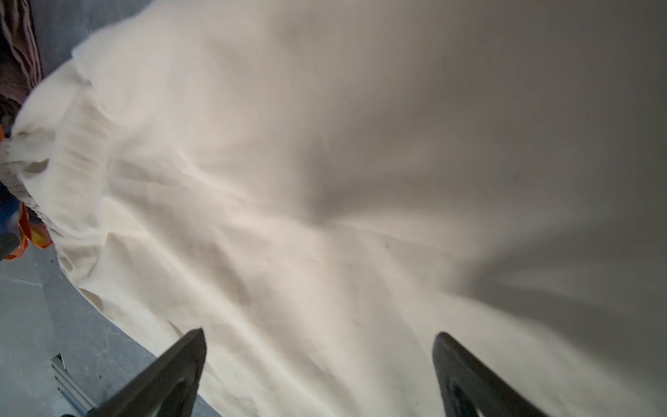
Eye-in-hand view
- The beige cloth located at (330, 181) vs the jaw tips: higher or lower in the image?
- Higher
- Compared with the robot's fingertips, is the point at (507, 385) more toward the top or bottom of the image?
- Bottom
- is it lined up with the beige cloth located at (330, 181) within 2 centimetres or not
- No
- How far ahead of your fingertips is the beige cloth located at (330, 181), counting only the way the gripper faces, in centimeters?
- Roughly 6.0 centimetres
